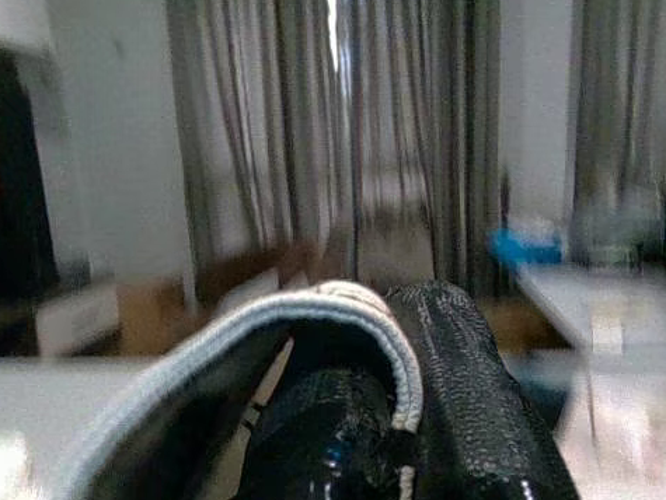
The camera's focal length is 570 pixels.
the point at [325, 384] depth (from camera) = 0.064 meters
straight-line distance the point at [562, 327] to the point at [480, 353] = 1.126 meters
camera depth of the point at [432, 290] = 0.087 meters
